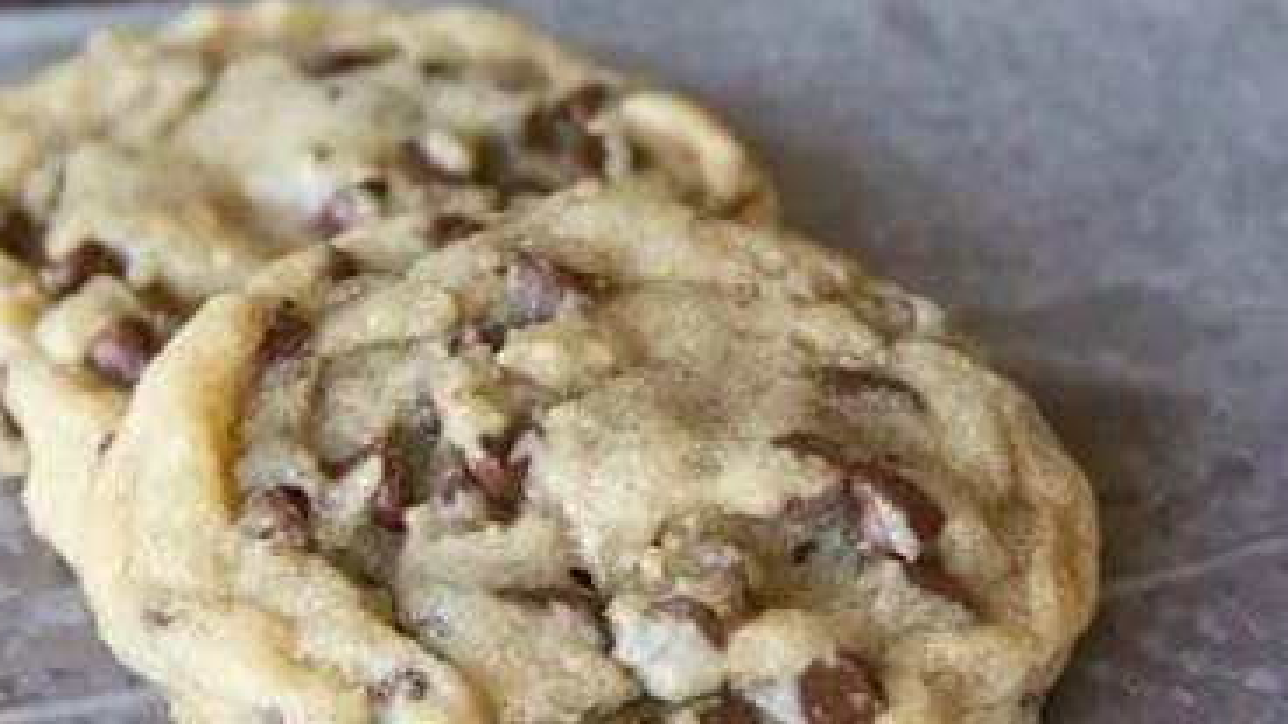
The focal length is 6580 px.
**Question:** Report the depth value at the chocolate chip cookie seen at (593, 564).
(A) 82.4 cm (B) 30.3 cm (C) 49.9 cm (D) 136.0 cm
**Answer:** (C) 49.9 cm

**Question:** Calculate the distance from pixel (782, 389) to the chocolate chip cookie seen at (593, 564). I need it in centimeters.
**Answer:** 2.3 cm

**Question:** More than 20 cm between the camera and pixel (782, 389)?
(A) No (B) Yes
**Answer:** (B) Yes

